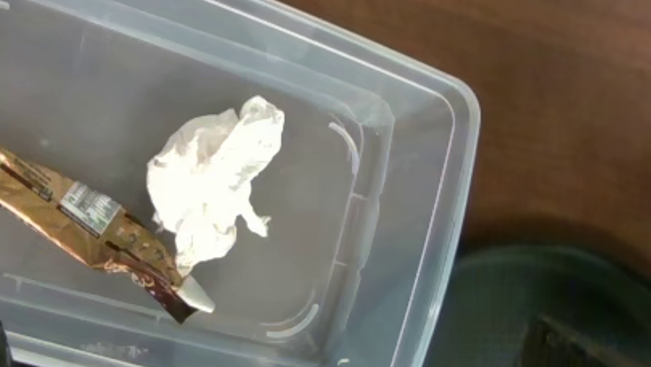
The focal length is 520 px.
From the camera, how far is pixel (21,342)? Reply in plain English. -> The distance from the camera to pixel (21,342) comes out to 0.216 m.
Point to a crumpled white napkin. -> (211,182)
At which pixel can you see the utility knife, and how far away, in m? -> There isn't a utility knife in this view.
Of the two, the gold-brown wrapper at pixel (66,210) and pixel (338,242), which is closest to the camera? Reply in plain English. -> Of the gold-brown wrapper at pixel (66,210) and pixel (338,242), nearest the camera position is the gold-brown wrapper at pixel (66,210).
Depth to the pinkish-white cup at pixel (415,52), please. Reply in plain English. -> I don't see the pinkish-white cup anywhere in the frame.
